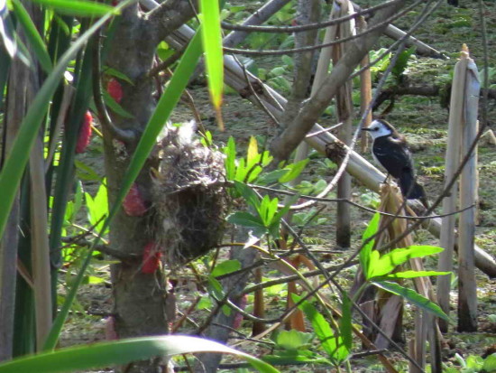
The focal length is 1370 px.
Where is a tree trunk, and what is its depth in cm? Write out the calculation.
Pixel: (127, 229)
Endpoints: (135, 4), (135, 370)
Size in the image = 370 - 4 = 366 px
Actual size ≈ 44.8 cm
Depth = focal length × actual size / size in the image = 1370 × 44.8 / 366 = 167.7 cm
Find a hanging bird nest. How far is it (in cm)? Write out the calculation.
Pixel: (188, 196)
Endpoints: (187, 124), (188, 259)
Size in the image = √((188 - 187)² + (259 - 124)²) = 135 px
Actual size ≈ 17.6 cm
Depth = focal length × actual size / size in the image = 1370 × 17.6 / 135 = 178.6 cm
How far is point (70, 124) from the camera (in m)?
1.46
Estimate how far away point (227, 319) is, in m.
1.95
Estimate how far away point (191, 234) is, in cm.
179.4
